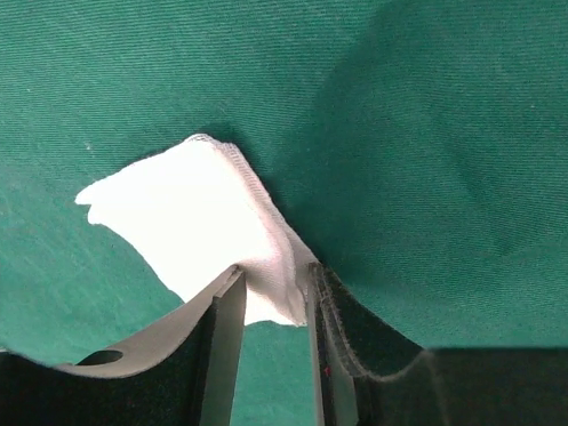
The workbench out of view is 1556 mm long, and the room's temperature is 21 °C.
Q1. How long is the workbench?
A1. The workbench is 1556 mm long.

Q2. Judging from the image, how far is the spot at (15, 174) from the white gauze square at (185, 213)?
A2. 0.071 meters

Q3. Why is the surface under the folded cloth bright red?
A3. The surface isn't red; it is green.

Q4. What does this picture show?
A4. A dark gripper is at a folded piece of white cloth that lies on a green fabric surface.

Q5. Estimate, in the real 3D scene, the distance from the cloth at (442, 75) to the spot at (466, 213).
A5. 0.038 meters

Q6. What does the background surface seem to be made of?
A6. It seems to be made of woven fabric.

